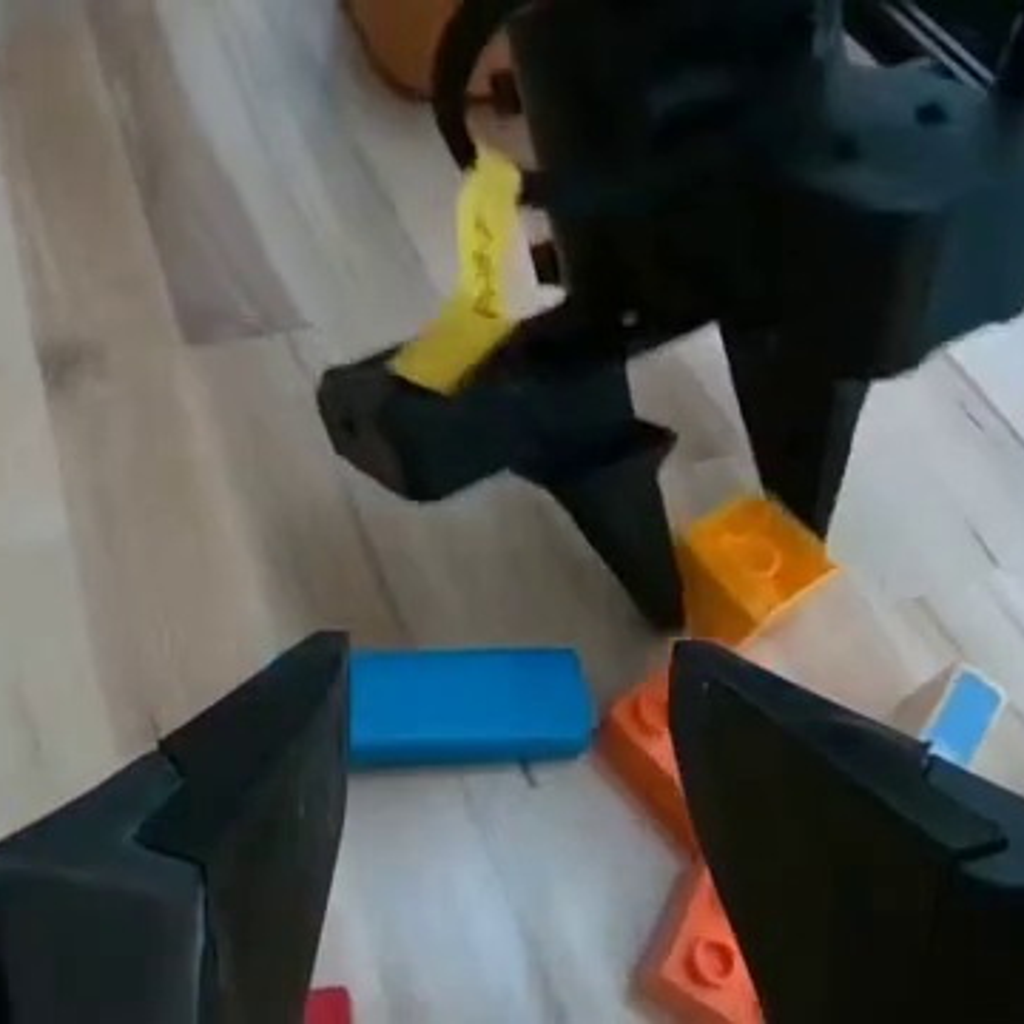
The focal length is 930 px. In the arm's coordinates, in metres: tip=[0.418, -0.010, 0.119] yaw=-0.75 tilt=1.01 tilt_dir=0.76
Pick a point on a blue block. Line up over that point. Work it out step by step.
Blue block: at (465, 706)
Going straight down, the gripper lands at: (425, 926)
Gap right in the image ≈ 0.007 m
Gap up in the image ≈ 0.045 m
Image right, in the arm's axes = (cos(yaw), sin(yaw)) = (cos(-0.75), sin(-0.75)) = (0.732, -0.682)
Image up, in the arm's axes = (-sin(yaw), cos(yaw)) = (0.682, 0.732)
Move = gap right × image right + gap up × image up = 0.007 × (0.732, -0.682) + 0.045 × (0.682, 0.732) = (0.036, 0.028) m
Target = tip + move = (0.418, -0.010) + (0.036, 0.028) = (0.454, 0.018) m
Distance to move = √(0.036² + 0.028²) = 0.046 m
Lined up before moving (within 0.02 m)? 0.046 ≥ 0.02, so no
